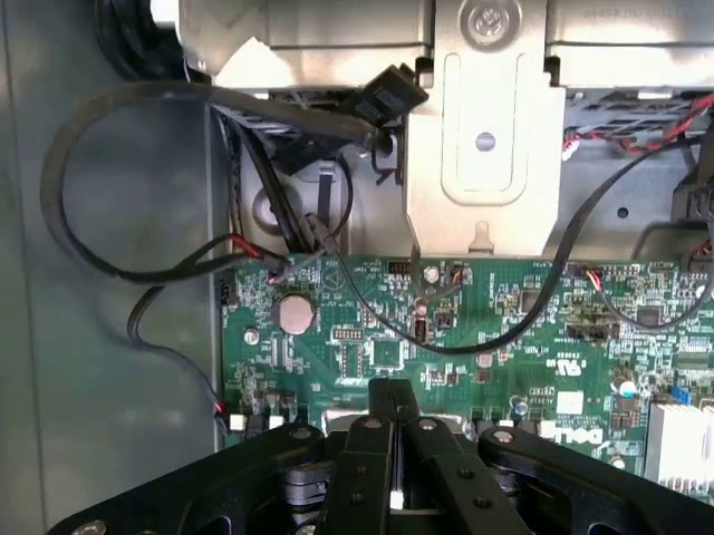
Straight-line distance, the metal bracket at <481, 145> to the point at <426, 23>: forty-one millimetres.
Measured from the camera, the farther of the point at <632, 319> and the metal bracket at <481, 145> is the point at <632, 319>.
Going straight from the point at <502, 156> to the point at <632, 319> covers one hundred forty-one millimetres.
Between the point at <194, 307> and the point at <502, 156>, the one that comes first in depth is the point at <502, 156>.
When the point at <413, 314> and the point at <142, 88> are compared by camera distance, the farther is the point at <413, 314>.
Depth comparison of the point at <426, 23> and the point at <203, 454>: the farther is the point at <203, 454>.
